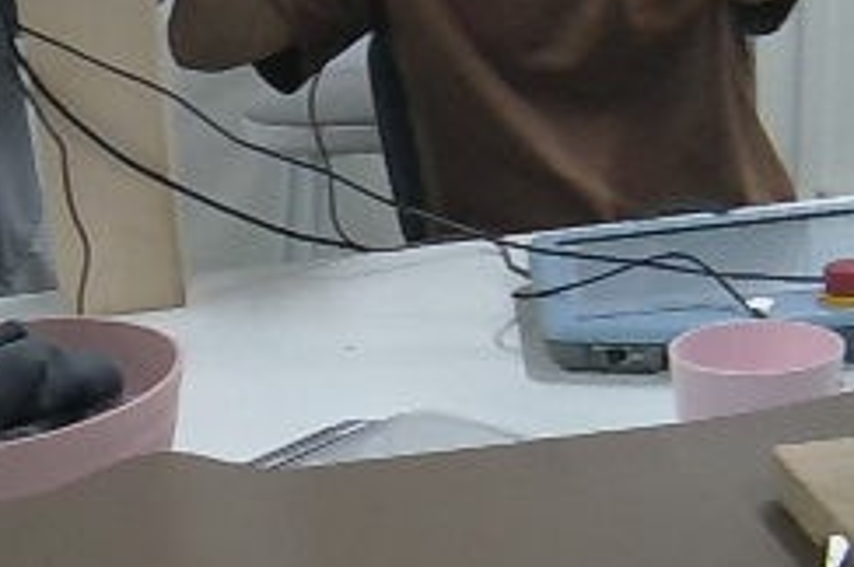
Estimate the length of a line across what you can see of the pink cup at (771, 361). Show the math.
Real span ≈ 8.4 cm
Opposite edges: (674, 375), (844, 351)
Span in the image = √((844 - 674)² + (375 - 351)²) = 172 px
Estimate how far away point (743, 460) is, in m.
0.62
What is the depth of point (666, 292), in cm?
106.8
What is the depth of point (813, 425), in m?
0.65
